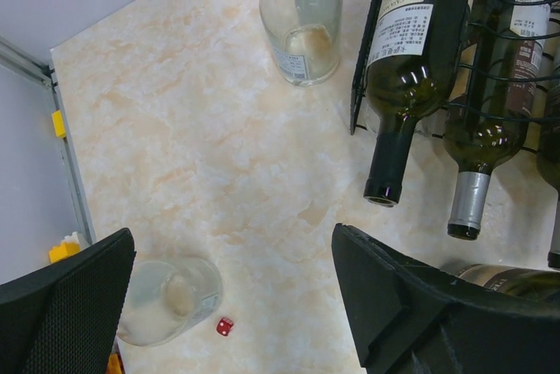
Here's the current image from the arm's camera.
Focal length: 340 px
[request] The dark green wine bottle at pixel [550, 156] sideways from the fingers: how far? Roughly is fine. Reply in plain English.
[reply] For the dark green wine bottle at pixel [550, 156]: 32 cm to the right.
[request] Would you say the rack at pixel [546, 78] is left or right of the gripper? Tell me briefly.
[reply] Confirmed: right.
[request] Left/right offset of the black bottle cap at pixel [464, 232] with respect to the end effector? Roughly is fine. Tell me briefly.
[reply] 23 cm to the right, roughly.
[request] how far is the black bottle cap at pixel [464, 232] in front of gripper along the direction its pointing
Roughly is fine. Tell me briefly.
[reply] Around 11 cm to go.
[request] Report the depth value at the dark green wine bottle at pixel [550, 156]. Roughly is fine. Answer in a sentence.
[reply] It's 34 cm away.
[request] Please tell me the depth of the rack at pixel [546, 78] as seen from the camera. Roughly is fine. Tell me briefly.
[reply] Somewhere near 34 cm.
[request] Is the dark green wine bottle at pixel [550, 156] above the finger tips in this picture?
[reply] Yes.
